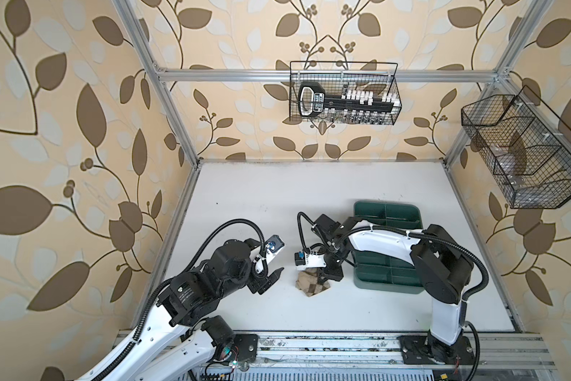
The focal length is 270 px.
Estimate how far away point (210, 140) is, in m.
1.179
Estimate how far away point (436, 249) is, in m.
0.550
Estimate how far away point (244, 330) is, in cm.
78.9
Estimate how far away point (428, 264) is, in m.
0.487
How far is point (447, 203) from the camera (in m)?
1.082
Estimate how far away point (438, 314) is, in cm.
58.6
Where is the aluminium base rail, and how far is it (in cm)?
(281, 358), 73.7 cm
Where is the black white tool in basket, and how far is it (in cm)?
(352, 104), 84.0 cm
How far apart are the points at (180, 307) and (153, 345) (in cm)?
6.5
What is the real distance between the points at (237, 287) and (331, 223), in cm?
31.0
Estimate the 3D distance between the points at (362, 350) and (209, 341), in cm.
42.4
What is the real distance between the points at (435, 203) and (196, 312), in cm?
94.9
